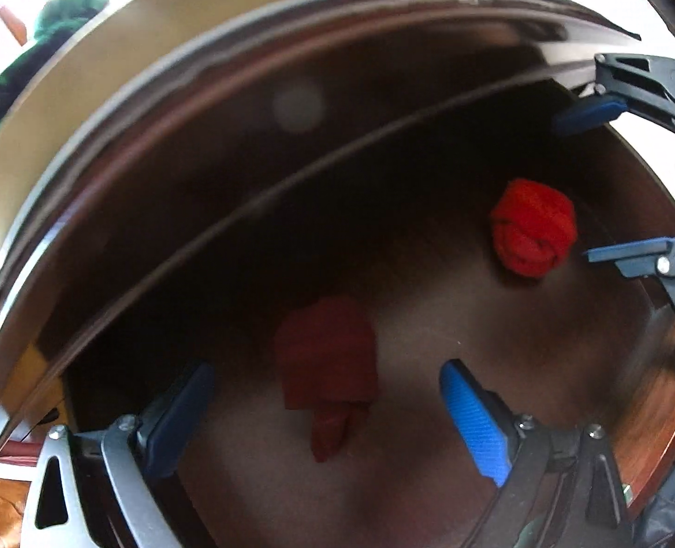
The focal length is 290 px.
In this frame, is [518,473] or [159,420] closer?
[518,473]

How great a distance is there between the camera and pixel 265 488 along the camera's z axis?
0.530 ft

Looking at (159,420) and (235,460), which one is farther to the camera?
(235,460)

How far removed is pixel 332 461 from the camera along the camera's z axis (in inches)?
6.45

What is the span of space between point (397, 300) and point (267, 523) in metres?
0.198

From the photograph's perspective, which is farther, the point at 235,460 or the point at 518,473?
the point at 235,460

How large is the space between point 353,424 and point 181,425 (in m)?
0.126

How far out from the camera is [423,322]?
0.611ft

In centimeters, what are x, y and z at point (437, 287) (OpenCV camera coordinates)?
(7.0, 0.9, 19.2)

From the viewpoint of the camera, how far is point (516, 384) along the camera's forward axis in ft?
0.522

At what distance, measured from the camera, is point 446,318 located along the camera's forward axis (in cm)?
18.4

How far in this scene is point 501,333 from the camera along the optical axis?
17.4 centimetres

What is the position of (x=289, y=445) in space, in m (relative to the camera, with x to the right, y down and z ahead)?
(-0.033, 0.119, 0.172)

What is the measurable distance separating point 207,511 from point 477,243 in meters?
0.305

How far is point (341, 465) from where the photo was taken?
0.162 metres

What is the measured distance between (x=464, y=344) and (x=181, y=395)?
169 mm

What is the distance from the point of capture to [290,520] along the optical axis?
151 millimetres

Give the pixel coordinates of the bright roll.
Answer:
[532, 227]
